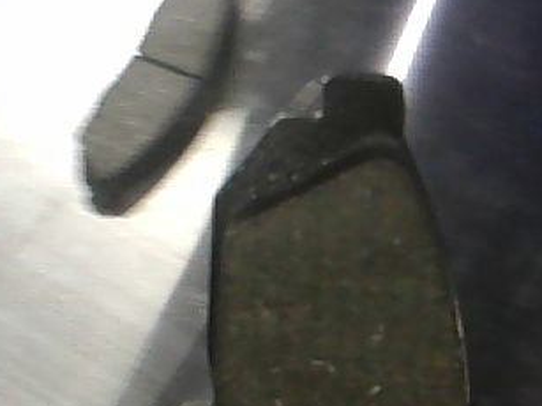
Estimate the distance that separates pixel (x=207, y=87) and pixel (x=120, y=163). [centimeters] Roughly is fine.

About 4cm apart.

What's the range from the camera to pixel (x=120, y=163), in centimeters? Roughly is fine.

Roughly 30cm.

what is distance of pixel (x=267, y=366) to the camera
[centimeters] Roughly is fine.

Maybe 11cm.

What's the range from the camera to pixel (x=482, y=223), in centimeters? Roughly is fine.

The depth is 29cm.

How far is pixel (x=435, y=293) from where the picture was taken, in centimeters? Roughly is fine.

Maybe 11cm.

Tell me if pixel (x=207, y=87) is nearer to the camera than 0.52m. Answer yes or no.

Yes.

